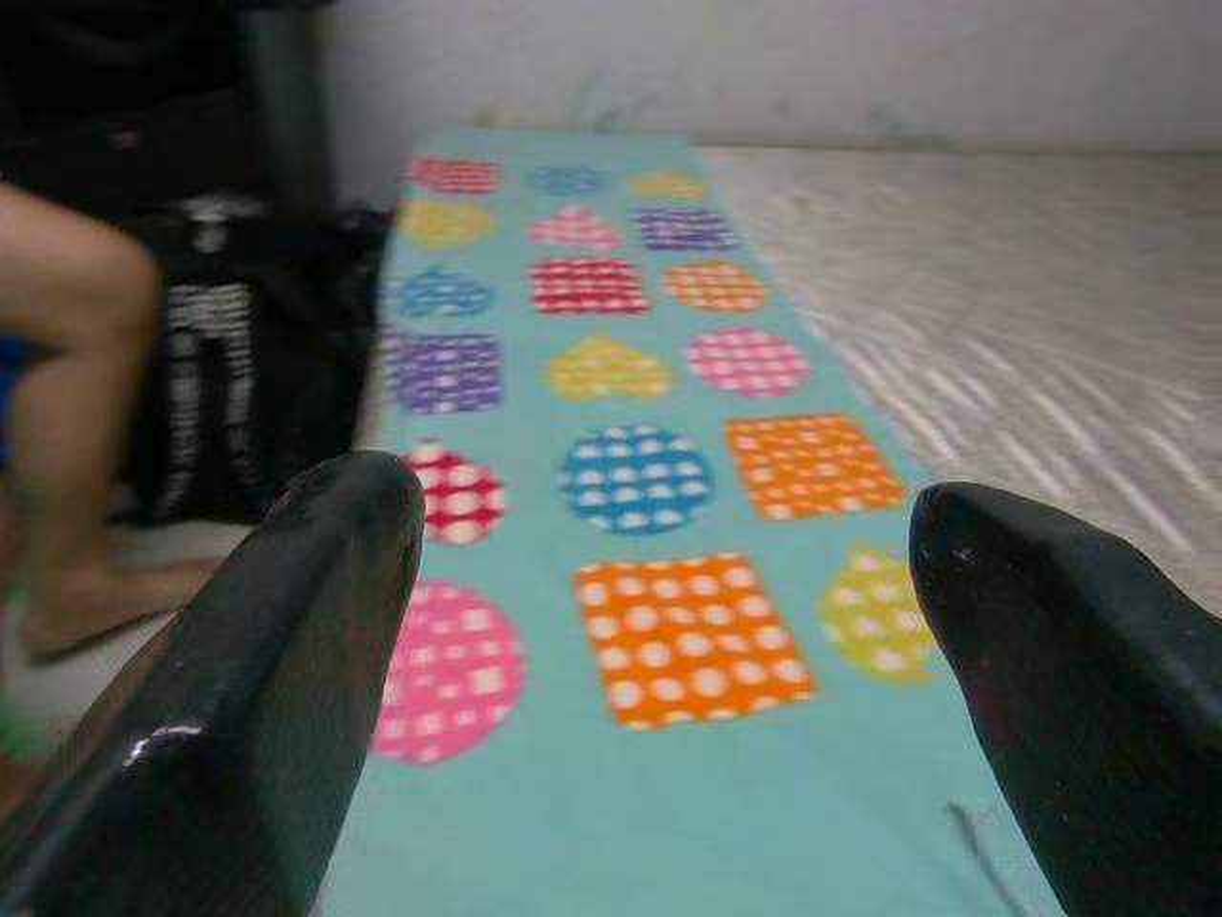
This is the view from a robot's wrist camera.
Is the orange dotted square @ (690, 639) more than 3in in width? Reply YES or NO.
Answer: YES
